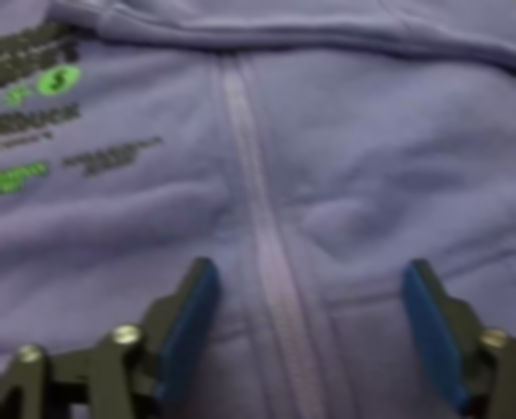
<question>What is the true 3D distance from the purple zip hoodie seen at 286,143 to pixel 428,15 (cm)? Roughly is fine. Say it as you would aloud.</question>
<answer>Fifteen centimetres</answer>
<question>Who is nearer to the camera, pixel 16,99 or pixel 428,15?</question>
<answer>Pixel 16,99</answer>
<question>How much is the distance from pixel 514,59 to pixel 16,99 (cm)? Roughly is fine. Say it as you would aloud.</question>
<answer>Thirty-two centimetres</answer>
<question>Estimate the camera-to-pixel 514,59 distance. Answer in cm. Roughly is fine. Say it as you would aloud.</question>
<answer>Eighteen centimetres</answer>
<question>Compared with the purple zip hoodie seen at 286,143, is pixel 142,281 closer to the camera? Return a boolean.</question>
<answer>True</answer>
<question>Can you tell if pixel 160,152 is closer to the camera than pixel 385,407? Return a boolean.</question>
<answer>False</answer>
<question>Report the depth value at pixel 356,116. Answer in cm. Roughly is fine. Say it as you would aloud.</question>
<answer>Sixteen centimetres</answer>
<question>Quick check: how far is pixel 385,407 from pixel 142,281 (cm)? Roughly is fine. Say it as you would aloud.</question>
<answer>Ten centimetres</answer>
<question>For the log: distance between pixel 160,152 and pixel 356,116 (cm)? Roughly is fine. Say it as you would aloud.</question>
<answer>Nine centimetres</answer>
